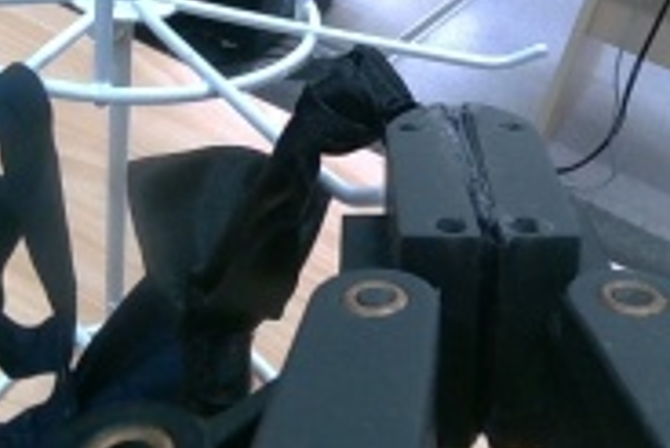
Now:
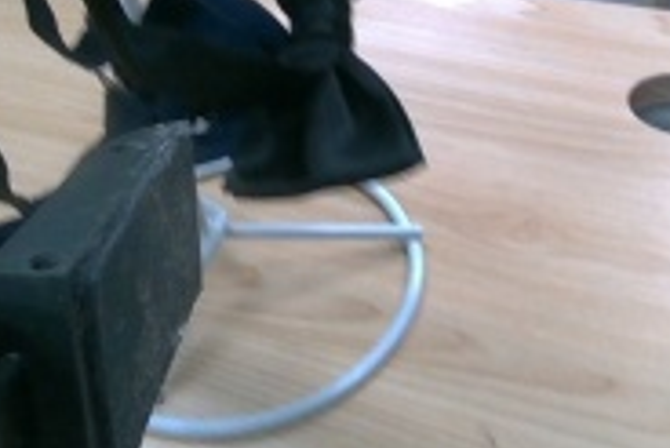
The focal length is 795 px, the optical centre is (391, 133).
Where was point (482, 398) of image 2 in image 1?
out of view
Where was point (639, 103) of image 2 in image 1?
hidden
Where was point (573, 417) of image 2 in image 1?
out of view
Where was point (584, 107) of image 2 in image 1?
hidden
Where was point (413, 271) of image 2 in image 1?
out of view
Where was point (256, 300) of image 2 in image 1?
out of view
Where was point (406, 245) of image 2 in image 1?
out of view
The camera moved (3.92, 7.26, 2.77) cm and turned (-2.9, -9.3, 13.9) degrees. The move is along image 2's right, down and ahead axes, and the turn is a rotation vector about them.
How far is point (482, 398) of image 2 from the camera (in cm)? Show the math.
Same point in image 1: out of view, so can't triangulate
Depth by eye ≈ 25.4 cm
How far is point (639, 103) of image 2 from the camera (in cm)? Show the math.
Same point in image 1: hidden, so can't triangulate
Depth by eye ≈ 37.2 cm
